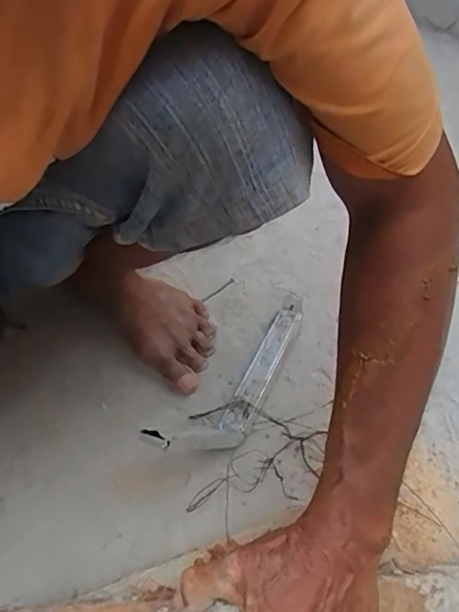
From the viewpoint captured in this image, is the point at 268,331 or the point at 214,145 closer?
the point at 214,145

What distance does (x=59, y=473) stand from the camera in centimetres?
46.9

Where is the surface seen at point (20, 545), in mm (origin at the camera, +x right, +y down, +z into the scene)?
(-184, 211, 428)

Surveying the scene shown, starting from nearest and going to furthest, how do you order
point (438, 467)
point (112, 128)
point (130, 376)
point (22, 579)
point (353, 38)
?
point (353, 38) < point (112, 128) < point (22, 579) < point (438, 467) < point (130, 376)

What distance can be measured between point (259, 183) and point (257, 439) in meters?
0.32

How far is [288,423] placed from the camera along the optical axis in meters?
0.49

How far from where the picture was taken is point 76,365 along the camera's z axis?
542mm

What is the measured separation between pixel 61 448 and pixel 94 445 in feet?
0.11

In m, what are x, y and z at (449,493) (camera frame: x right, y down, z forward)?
(0.203, 0.173, 0.449)

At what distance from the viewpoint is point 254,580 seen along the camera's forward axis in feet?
1.00

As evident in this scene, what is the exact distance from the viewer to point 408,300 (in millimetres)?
289

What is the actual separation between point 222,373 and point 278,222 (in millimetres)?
241

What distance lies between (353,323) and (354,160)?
10.8 cm

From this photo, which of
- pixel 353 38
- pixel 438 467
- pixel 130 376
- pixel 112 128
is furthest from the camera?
pixel 130 376

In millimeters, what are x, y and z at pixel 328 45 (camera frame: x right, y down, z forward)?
(42, -111, 206)

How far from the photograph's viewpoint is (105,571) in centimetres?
41.5

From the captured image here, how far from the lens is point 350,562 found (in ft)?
0.99

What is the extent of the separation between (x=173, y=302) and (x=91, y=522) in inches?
9.61

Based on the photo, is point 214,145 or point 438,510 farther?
point 438,510

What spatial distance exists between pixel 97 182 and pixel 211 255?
39.1 cm

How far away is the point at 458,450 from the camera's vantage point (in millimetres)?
475

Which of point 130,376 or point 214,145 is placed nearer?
point 214,145

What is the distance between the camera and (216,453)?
474 millimetres
